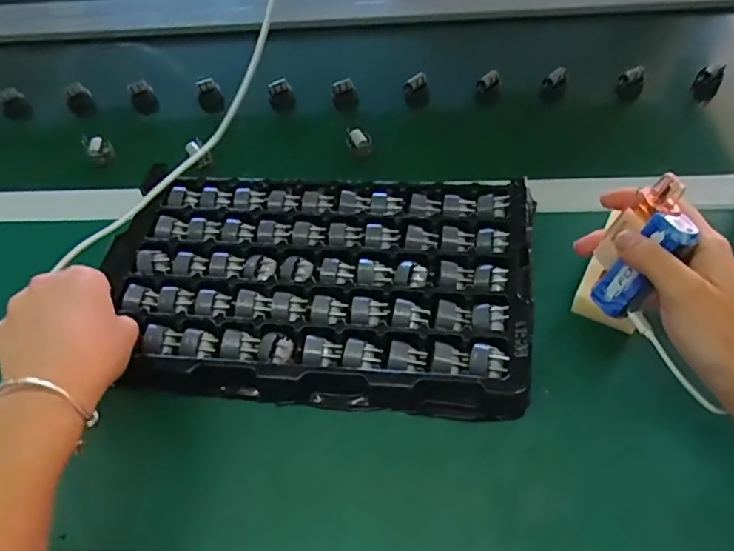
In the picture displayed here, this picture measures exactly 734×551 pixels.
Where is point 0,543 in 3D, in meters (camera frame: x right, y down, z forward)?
(-0.181, 0.133, 0.286)

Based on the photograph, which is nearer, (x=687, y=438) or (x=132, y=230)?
(x=687, y=438)

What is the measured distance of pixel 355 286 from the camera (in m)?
0.45

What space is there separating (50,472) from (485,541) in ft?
0.87

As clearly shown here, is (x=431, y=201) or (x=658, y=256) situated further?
(x=431, y=201)

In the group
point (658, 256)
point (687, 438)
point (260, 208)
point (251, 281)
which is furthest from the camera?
point (260, 208)

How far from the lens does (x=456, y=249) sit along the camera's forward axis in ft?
1.52

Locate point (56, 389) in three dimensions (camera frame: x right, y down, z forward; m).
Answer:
(-0.175, 0.065, 0.324)

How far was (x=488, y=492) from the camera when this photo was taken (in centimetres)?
36.7

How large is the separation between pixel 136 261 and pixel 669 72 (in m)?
0.91

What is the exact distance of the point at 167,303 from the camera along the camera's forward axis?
1.533 feet

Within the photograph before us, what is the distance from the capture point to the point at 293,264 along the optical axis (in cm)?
46.7

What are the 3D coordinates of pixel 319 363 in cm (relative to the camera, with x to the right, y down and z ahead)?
(-3.6, 6.7, 41.8)

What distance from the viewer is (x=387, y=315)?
431 millimetres

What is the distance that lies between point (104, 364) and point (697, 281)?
0.37 metres

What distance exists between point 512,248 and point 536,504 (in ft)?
0.64

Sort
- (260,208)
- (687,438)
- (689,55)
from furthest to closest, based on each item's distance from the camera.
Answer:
(689,55), (260,208), (687,438)

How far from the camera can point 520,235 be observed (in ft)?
1.45

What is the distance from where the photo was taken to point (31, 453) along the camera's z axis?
305mm

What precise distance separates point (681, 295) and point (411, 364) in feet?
0.62

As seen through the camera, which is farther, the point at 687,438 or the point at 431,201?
the point at 431,201

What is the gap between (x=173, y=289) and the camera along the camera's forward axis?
47.3 centimetres
